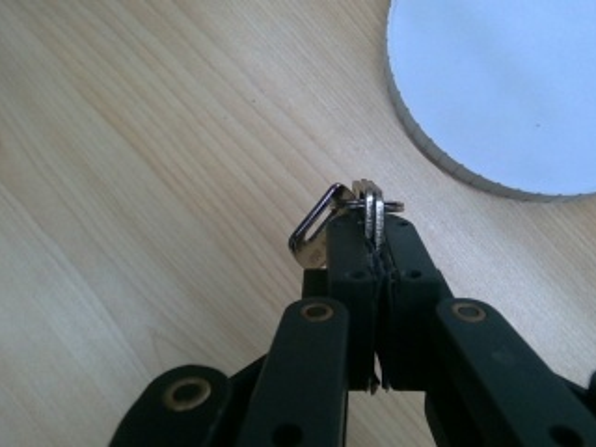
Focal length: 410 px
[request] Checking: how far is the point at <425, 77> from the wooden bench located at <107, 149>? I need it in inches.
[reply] About 7 in.
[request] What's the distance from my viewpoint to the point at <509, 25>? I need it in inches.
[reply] About 8 in.
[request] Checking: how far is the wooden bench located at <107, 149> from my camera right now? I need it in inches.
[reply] About 9 in.
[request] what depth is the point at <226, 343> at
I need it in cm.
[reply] About 21 cm.
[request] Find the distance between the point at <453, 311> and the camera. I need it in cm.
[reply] About 7 cm.
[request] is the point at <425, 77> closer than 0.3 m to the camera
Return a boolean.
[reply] True
